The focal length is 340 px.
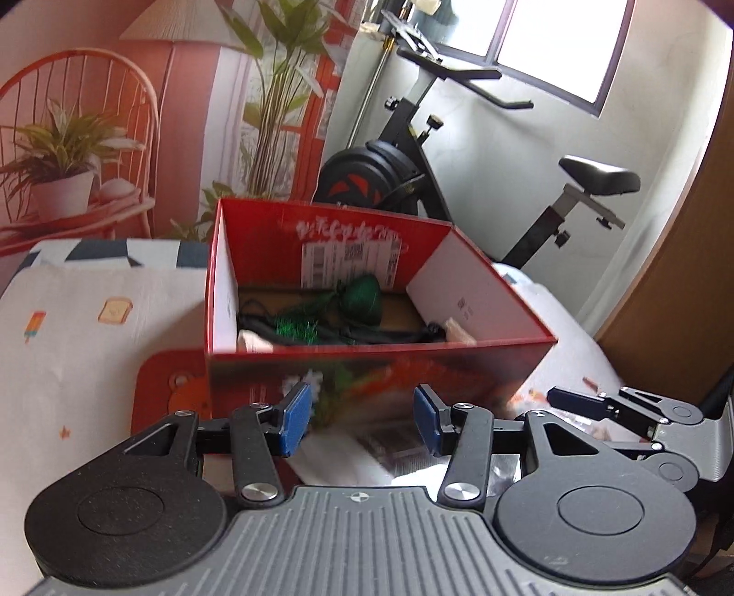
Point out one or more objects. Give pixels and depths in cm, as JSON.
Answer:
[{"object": "red box", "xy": [367, 362], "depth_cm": 22.3}, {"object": "green tinsel-like tuft", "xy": [296, 329], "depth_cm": 36.6}, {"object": "worktop", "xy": [83, 339], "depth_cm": 29.0}]

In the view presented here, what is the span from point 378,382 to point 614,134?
1206 millimetres

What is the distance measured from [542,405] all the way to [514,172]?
0.993 meters

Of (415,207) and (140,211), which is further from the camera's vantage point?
(415,207)

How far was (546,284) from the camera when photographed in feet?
3.814

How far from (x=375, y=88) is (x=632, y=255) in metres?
1.223

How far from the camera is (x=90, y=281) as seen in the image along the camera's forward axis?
0.358 meters

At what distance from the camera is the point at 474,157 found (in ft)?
3.895

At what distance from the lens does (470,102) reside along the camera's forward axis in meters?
1.100

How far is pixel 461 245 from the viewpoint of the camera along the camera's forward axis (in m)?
0.438

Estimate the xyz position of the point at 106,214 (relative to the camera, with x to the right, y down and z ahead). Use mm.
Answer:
(-543, -203, 564)

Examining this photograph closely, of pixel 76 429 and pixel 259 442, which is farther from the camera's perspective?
pixel 76 429

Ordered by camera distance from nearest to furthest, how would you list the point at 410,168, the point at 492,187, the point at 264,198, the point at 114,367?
the point at 114,367 → the point at 264,198 → the point at 410,168 → the point at 492,187

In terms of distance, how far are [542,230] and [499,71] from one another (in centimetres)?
46.4

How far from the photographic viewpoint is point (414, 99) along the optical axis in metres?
0.968

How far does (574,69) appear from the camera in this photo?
0.903m

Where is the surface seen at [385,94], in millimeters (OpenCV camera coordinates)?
(110, -947, 1292)

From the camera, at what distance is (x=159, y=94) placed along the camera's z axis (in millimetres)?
499
